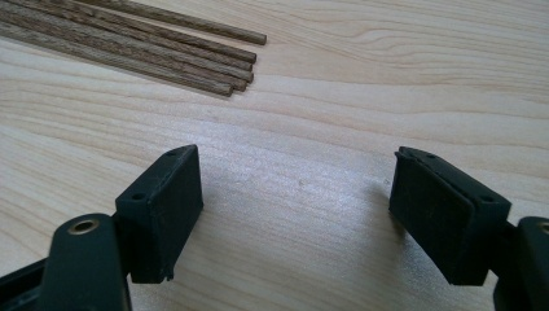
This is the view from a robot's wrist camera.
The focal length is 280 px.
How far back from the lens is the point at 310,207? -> 10.3cm
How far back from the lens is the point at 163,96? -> 12.6cm
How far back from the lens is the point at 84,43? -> 13.7cm
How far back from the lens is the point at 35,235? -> 9.7cm
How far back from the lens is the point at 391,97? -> 12.7cm
